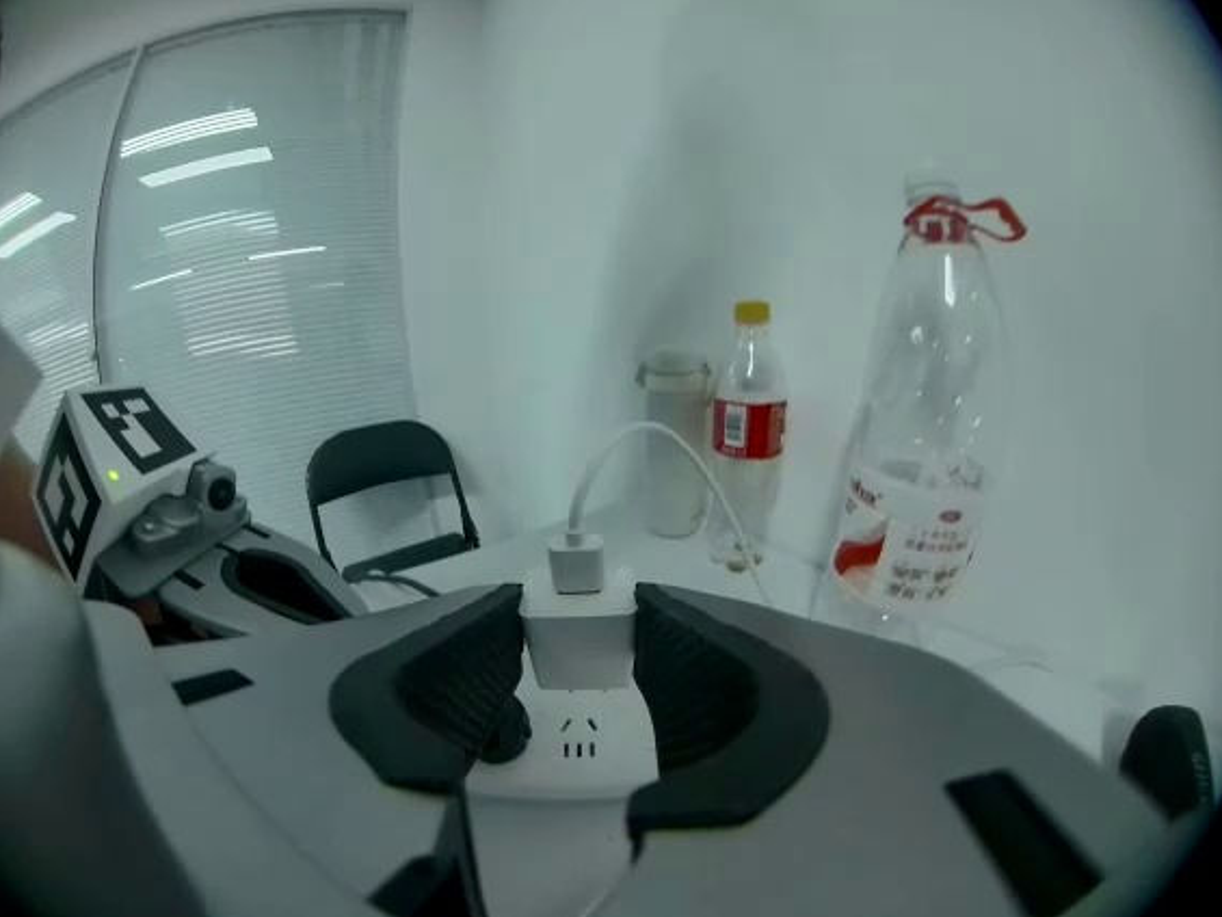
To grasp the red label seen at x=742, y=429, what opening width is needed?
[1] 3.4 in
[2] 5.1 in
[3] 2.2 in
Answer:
3
